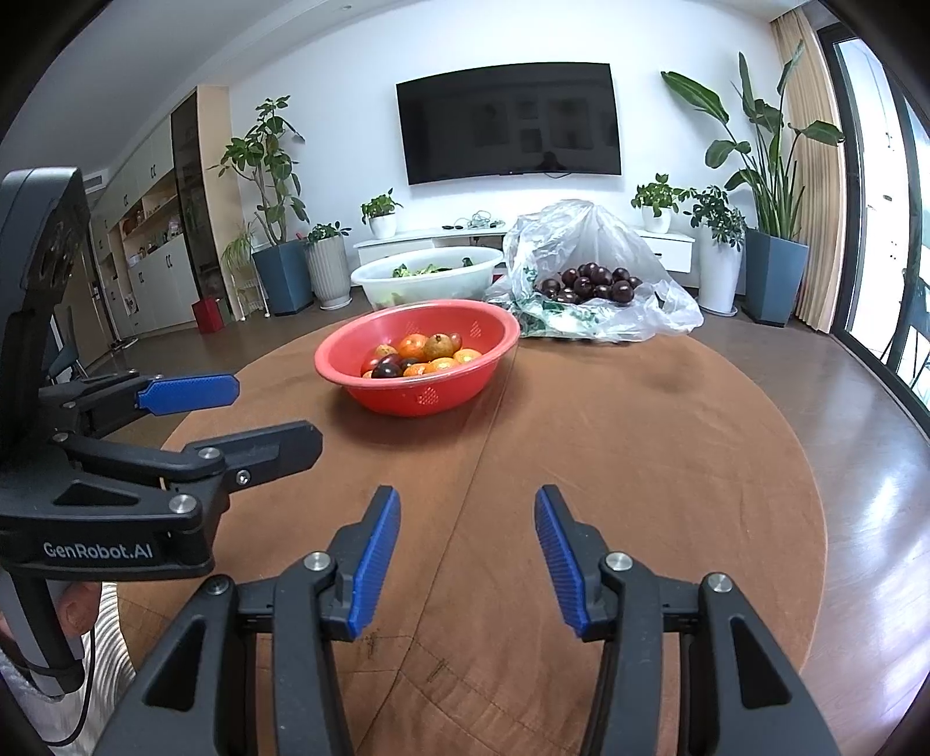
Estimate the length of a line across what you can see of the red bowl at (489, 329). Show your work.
Physical size: about 16.3 cm
Edge pixels: (323, 376), (515, 342)
Size in pixels = sqrt((515 - 323)^2 + (376 - 342)^2) = 195 px
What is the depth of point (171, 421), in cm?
144.1
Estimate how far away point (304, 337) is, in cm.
53.7
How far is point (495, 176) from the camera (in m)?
1.92
